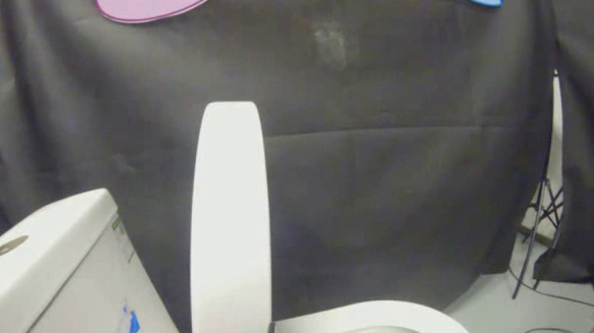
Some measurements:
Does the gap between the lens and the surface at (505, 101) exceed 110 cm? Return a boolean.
False
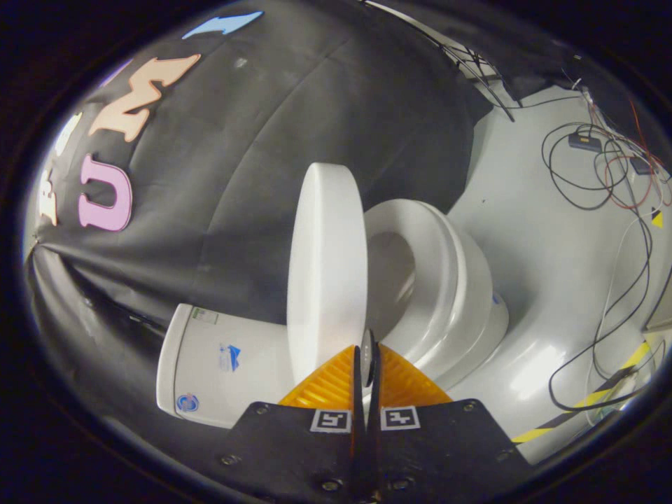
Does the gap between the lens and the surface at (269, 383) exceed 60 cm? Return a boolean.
False
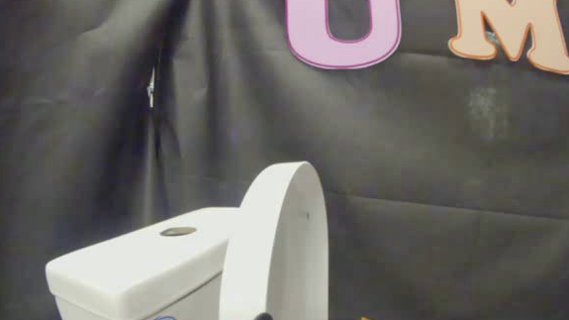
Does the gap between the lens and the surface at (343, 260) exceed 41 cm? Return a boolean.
True
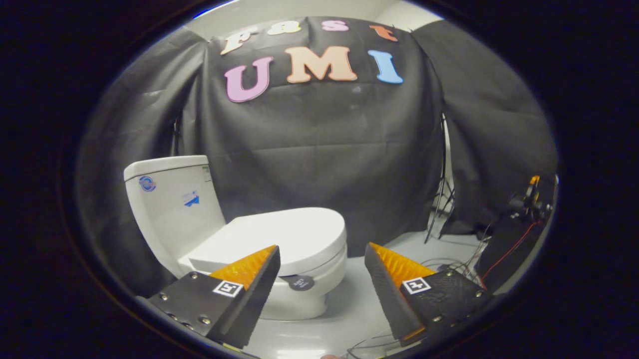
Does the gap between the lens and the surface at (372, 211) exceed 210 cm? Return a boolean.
False
